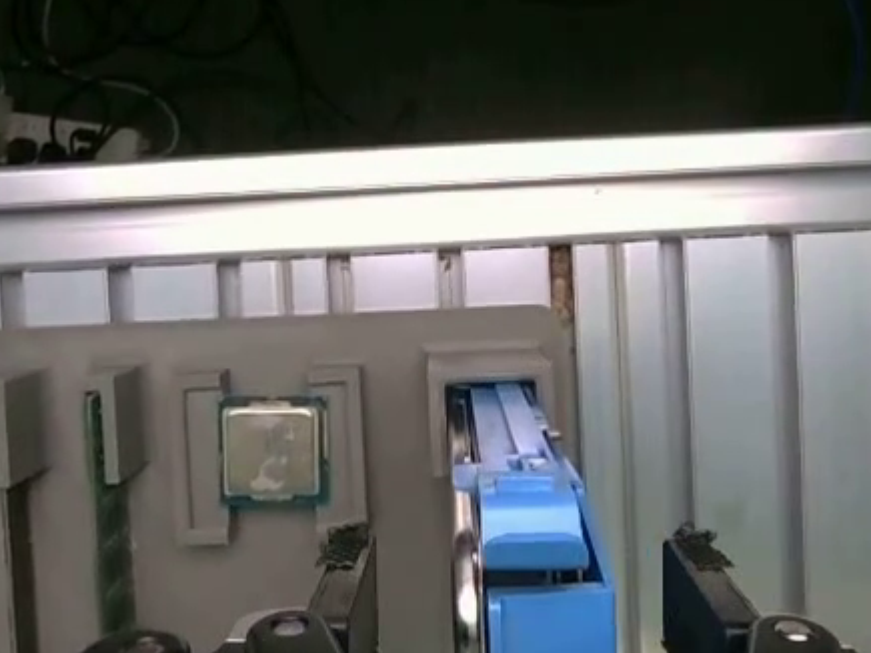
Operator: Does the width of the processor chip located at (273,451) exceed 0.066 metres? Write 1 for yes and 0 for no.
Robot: 0
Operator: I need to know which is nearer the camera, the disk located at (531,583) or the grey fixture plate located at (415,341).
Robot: The disk.
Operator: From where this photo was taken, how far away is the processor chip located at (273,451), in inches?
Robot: Approximately 10 inches.
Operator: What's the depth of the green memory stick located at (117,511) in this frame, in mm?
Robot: Approximately 265 millimetres.
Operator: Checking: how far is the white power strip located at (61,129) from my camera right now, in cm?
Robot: Approximately 109 centimetres.
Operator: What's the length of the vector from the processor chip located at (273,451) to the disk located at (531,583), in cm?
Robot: Approximately 15 centimetres.
